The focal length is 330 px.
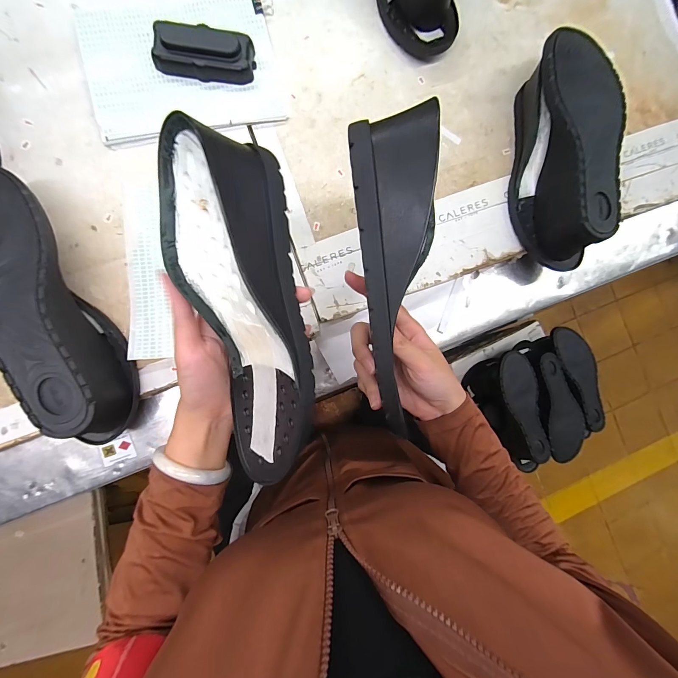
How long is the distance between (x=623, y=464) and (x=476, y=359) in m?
1.009

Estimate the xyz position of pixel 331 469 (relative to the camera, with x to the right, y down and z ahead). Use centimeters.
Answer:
(-0.9, 14.6, 36.9)

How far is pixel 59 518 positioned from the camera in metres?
0.579

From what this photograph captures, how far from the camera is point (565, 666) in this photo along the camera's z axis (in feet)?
0.538

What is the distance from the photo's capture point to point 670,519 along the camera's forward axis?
4.306ft

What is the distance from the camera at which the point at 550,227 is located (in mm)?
409

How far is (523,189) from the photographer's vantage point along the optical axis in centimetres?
43.1

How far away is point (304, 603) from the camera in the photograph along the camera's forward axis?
0.641ft

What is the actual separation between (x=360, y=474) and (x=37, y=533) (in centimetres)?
62.7

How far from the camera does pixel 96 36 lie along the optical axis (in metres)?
0.369

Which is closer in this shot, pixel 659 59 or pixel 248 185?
pixel 248 185

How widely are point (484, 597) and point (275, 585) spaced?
0.412 ft

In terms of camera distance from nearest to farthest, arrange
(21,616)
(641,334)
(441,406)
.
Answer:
(441,406) → (21,616) → (641,334)

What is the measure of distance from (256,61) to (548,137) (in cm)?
36.5

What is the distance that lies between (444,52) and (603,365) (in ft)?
4.759

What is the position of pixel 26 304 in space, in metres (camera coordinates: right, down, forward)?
(-0.268, -0.030, 0.282)

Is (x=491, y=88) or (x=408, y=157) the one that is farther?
(x=491, y=88)

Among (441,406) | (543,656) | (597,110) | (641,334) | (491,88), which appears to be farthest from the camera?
(641,334)

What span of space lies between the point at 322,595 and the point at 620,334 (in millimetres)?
1670

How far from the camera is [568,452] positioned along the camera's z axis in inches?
28.88

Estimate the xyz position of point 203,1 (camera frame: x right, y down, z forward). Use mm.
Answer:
(-158, -396, 385)

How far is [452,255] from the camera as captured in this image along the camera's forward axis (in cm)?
41.9
